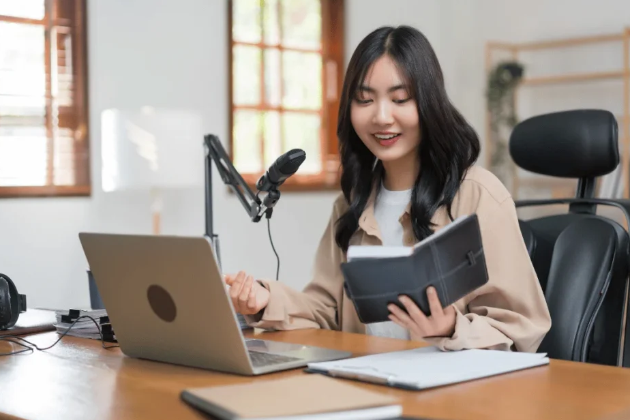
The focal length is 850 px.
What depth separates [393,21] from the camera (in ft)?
15.2

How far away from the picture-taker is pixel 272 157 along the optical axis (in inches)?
163

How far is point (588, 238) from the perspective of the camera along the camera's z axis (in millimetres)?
1896

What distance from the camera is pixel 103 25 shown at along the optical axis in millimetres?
3475

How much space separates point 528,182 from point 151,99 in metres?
2.09

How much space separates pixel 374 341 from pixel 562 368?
1.23 feet

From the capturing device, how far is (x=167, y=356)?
1345mm

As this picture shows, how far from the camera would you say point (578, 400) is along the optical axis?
1074 mm

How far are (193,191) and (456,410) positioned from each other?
2867 mm

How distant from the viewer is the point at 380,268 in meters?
1.23

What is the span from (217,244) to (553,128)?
1.12 m

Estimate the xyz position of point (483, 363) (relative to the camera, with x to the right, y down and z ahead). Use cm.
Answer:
(25, 23, 128)

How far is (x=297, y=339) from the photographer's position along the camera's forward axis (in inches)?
63.3

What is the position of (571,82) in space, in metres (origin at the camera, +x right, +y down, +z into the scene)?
(1.35, -0.67, 4.49)

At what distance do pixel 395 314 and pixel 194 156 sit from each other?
2116mm

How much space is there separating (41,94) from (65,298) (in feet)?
2.63

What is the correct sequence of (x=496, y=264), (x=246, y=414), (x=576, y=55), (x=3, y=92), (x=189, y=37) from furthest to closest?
(x=576, y=55) > (x=189, y=37) > (x=3, y=92) > (x=496, y=264) > (x=246, y=414)

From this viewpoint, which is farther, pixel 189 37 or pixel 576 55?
pixel 576 55

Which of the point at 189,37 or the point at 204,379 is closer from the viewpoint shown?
the point at 204,379

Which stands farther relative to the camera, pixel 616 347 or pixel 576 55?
pixel 576 55

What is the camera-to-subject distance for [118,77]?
3527 mm

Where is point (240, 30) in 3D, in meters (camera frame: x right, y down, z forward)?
(-0.35, -0.84, 3.98)

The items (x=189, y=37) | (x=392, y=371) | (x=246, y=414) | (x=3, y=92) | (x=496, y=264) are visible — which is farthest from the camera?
(x=189, y=37)
